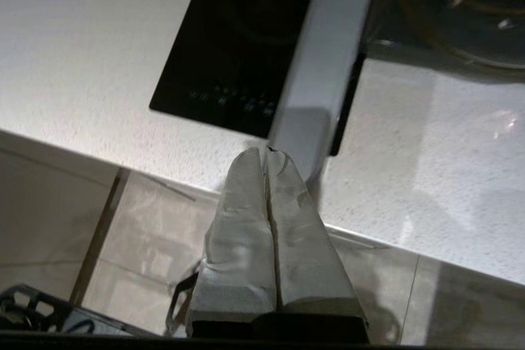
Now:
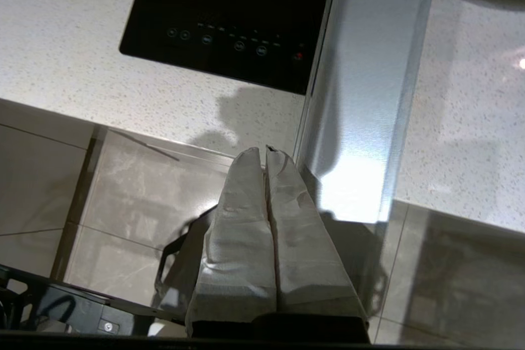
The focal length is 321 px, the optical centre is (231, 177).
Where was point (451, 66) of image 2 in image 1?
[431, 128]
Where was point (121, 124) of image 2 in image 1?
[147, 168]
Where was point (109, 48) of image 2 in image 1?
[141, 106]
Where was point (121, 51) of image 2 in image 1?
[151, 108]
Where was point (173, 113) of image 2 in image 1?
[190, 161]
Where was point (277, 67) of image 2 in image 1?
hidden
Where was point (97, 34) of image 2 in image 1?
[132, 94]
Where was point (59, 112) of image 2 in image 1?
[96, 157]
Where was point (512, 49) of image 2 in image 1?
[486, 115]
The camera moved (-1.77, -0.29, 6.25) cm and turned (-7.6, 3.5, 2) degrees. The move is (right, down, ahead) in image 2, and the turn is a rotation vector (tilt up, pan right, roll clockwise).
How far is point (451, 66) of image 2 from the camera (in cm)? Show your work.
In image 1: (431, 128)
Lens distortion: small
Corrected for the turn = (431, 128) rotated by (7.6, -3.5, -2) degrees = (408, 79)
Disparity in x = 408 - 451 = -43 px
Pixels from centre = 408 - 231 = 177 px
Depth = (focal length * move right - pixels from centre * move ahead) / disparity = (321 * (-1.77) - 177 * 6.25) / (-43) = (-568.17 - 1106.25) / (-43) = -1674.42 / (-43) = 38.9 cm
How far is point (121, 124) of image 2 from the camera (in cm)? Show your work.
In image 1: (147, 168)
Lens distortion: small
Corrected for the turn = (147, 168) rotated by (7.6, -3.5, -2) degrees = (123, 128)
Disparity in y = 128 - 124 = 4 px, too small to triangulate
Estimated depth: about 44.7 cm
